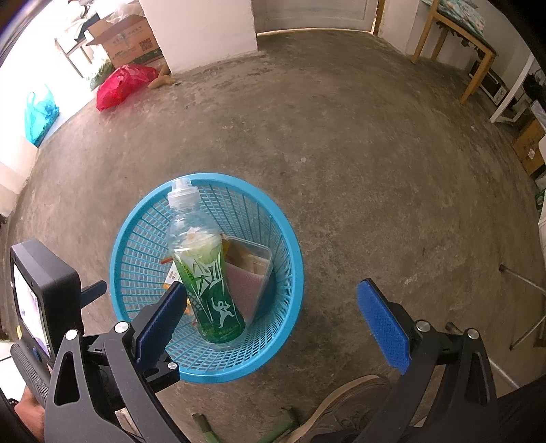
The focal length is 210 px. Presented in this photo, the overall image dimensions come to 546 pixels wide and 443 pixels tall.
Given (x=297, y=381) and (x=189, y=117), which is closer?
(x=297, y=381)

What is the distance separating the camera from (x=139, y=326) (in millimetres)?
68

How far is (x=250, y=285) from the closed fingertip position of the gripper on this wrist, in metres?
0.19

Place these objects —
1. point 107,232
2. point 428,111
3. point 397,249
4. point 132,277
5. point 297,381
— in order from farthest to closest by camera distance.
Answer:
point 428,111 → point 107,232 → point 397,249 → point 297,381 → point 132,277

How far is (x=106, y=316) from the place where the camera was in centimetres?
40.1

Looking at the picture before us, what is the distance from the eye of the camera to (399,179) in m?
0.47

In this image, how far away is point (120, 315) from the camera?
0.643 feet

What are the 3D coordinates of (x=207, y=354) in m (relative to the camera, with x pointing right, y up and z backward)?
(-0.087, -0.177, -0.234)

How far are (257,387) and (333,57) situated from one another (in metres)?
1.15

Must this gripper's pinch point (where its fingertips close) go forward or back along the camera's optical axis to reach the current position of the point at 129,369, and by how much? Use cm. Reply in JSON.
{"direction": "back", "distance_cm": 8.6}

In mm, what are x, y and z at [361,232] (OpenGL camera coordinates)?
(199, -21, -434)

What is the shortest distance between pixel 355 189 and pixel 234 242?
308 mm

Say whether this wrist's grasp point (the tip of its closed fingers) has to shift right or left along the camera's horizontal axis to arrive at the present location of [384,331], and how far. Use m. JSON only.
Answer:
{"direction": "right", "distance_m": 0.051}

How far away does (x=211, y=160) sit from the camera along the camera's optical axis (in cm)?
51.6

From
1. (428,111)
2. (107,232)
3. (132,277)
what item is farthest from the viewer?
(428,111)

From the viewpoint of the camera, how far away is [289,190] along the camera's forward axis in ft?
1.56

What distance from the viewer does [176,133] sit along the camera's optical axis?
560 mm

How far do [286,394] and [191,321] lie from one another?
0.26 m

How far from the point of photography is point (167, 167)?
0.52 metres

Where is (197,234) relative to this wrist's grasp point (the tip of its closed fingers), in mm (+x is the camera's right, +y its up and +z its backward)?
(-85, 23, -95)

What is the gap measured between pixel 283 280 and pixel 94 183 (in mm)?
745

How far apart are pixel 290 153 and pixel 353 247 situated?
0.891 ft

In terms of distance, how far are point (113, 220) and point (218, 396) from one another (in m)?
0.55

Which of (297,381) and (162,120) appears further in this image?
(162,120)

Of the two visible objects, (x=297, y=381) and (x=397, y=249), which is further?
(x=397, y=249)

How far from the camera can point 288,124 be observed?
1.768 ft

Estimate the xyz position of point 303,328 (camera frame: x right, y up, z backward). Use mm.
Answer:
(63, -212, -380)
